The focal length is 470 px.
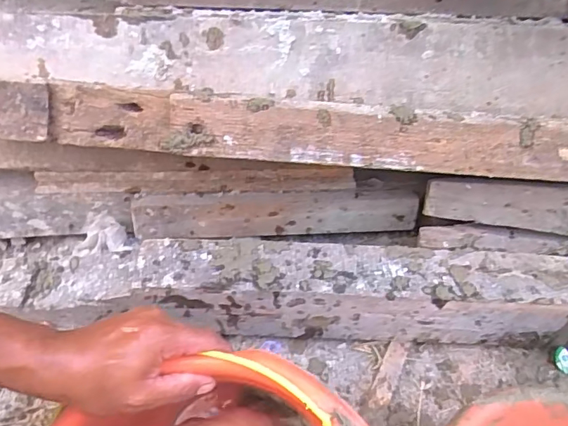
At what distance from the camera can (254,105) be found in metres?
0.538

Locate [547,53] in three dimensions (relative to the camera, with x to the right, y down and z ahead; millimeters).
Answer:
(380, -229, 681)

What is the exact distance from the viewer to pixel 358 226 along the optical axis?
0.794 meters

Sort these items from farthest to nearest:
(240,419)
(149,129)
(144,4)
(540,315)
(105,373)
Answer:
(144,4) → (540,315) → (149,129) → (240,419) → (105,373)

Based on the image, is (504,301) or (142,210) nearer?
(504,301)

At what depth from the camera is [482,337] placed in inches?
26.31

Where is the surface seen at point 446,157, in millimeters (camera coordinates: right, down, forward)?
(198, -68, 576)

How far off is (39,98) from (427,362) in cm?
62.1

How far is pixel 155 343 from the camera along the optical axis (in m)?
0.366

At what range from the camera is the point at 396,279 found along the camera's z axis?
60.9cm

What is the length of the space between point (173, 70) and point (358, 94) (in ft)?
0.835

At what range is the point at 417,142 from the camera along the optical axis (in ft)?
1.862

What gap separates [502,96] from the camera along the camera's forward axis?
0.695m

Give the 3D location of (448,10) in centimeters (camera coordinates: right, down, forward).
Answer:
(25.9, -31.8, 74.4)

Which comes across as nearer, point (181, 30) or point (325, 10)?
point (181, 30)

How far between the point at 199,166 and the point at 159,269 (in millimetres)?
207

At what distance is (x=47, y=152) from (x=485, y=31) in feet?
2.132

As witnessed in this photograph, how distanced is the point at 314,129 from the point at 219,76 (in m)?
0.169

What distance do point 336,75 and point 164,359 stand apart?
1.462 feet

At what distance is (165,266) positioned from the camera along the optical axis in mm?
596

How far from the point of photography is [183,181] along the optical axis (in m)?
0.749

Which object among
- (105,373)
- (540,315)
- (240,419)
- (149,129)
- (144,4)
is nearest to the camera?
(105,373)

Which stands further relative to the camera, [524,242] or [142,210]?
[142,210]
